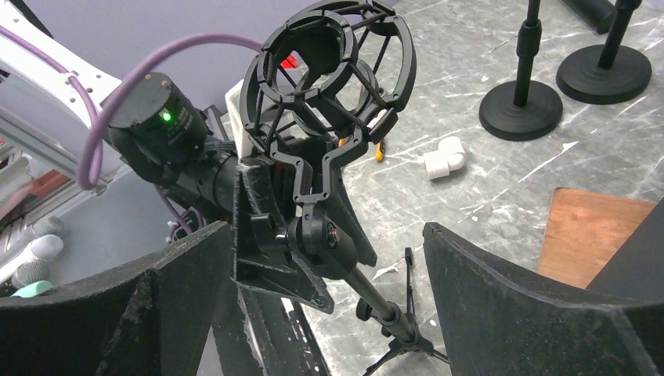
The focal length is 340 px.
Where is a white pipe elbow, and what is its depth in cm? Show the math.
Pixel: (445, 160)
Edges: (425, 166), (464, 149)
Size in pixels = √((464 − 425)² + (166 − 149)²) = 43 px
Physical size ≈ 5.8 cm
Depth = focal length × physical size ÷ size in pixels = 340 × 5.8 ÷ 43 = 45.9 cm
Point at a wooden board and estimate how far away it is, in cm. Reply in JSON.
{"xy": [596, 219], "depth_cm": 37.8}
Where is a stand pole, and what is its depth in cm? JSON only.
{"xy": [604, 72], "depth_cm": 46.9}
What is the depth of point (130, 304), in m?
0.079
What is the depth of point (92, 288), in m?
0.076
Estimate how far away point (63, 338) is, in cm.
6.0
